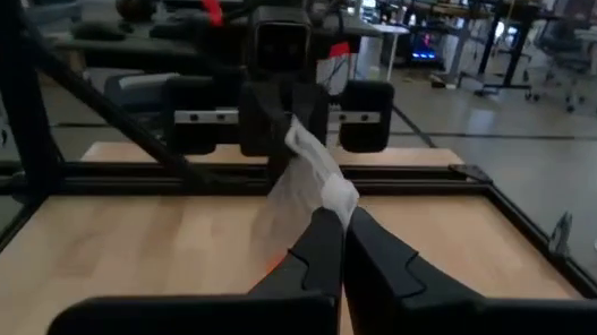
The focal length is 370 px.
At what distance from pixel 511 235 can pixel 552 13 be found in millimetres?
4377

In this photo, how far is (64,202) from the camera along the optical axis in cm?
54.7

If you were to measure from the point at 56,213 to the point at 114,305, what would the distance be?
58.7 cm

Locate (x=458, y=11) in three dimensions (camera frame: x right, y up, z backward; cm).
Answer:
(189.7, 185.2, -424.7)

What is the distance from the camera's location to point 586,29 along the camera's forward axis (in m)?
3.831

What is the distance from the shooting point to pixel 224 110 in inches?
11.74

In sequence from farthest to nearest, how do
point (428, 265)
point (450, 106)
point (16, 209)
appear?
point (450, 106) > point (16, 209) > point (428, 265)

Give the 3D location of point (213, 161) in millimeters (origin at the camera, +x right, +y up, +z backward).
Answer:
(-152, 12, -662)

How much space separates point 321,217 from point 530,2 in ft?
14.873

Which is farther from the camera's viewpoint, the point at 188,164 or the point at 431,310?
the point at 188,164

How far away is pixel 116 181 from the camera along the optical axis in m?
0.579

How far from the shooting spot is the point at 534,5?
3591 millimetres

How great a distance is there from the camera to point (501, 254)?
1.704ft

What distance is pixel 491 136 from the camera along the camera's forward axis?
303.8 cm

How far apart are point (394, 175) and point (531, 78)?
14.998 feet

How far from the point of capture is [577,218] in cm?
206.0

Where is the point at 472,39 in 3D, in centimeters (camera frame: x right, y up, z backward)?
(212.5, 156.8, -436.2)

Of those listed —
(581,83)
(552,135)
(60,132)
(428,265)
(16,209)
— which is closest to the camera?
(428,265)

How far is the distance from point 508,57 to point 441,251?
4.692 metres

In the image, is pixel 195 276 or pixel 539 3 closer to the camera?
pixel 195 276

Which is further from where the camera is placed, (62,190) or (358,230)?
(62,190)

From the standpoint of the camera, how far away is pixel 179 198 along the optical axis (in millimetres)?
576

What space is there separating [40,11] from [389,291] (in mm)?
3304
